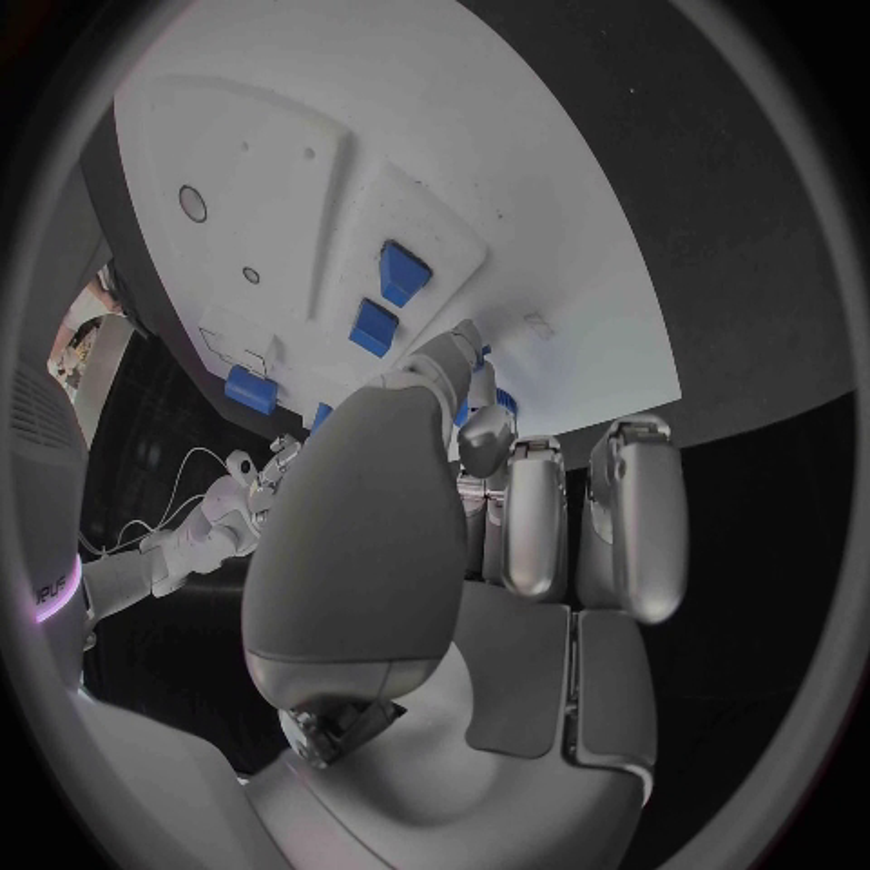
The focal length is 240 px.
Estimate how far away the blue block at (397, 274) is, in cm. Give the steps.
Actual size ≈ 2.0 cm
Opposite edges: (382, 296), (412, 255)
Size in the image = √((412 − 382)² + (296 − 255)²) = 51 px
Depth = focal length × actual size ÷ size in the image = 240 × 2.0 ÷ 51 = 9.4 cm
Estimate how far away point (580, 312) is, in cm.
10.8
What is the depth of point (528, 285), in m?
0.104
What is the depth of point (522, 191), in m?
0.070
